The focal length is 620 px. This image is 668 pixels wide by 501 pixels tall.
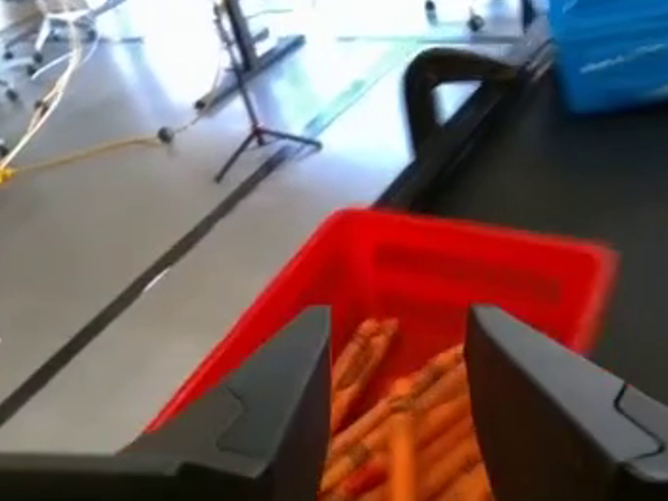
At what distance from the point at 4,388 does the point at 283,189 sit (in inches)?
39.63

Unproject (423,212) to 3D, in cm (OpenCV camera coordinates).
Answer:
(5.0, -2.2, 34.8)

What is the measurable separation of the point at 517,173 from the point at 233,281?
145.2 centimetres

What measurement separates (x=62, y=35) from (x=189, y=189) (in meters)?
2.437

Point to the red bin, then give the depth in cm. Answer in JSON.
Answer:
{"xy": [404, 442], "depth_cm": 21.9}

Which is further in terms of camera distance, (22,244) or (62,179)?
(62,179)

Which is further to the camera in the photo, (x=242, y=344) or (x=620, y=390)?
(x=242, y=344)

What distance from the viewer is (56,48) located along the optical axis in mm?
3863

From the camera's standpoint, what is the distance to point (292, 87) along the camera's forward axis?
2706mm

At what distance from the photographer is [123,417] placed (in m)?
1.445

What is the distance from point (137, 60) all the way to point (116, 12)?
2.835ft

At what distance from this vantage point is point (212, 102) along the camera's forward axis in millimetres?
2755

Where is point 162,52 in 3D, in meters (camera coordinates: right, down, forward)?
(-0.985, -1.133, 3.493)

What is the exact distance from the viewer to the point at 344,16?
3.238 m

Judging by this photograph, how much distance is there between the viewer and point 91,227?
7.141ft

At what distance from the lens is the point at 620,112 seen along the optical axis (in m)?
0.388

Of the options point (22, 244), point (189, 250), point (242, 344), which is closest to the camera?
point (242, 344)

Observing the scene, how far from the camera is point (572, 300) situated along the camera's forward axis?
0.221m
